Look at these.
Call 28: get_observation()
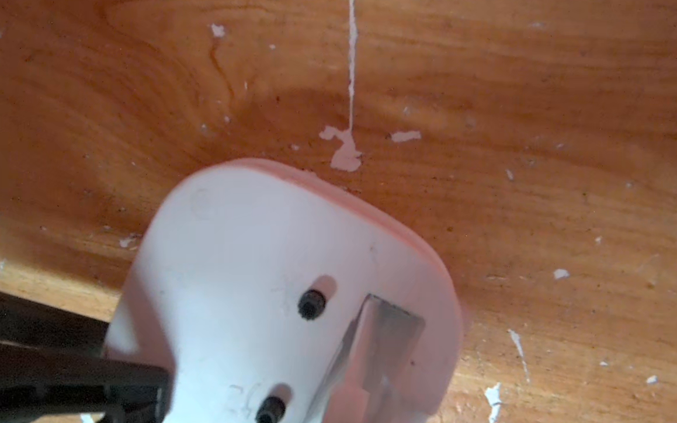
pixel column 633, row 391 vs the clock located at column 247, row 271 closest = clock located at column 247, row 271
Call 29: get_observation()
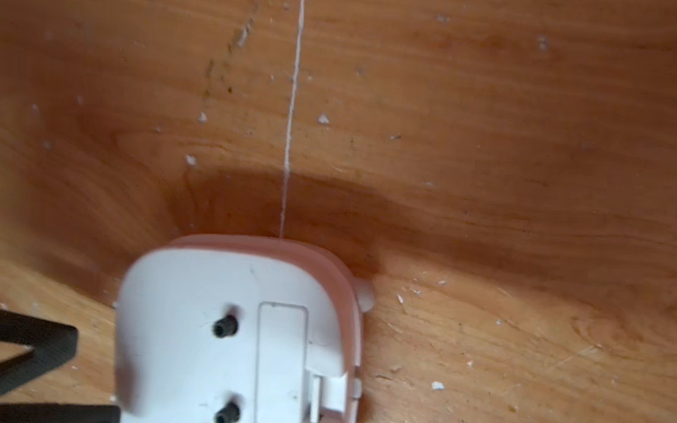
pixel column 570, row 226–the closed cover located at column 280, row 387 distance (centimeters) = 11.9
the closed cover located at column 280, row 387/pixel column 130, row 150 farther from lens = pixel column 130, row 150
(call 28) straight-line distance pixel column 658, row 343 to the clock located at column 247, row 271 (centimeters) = 14.2
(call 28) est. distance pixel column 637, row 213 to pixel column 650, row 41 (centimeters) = 5.1
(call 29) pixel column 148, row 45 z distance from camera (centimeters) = 18.5
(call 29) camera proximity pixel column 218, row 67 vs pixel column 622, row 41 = pixel column 622, row 41
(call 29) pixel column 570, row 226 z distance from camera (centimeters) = 14.7
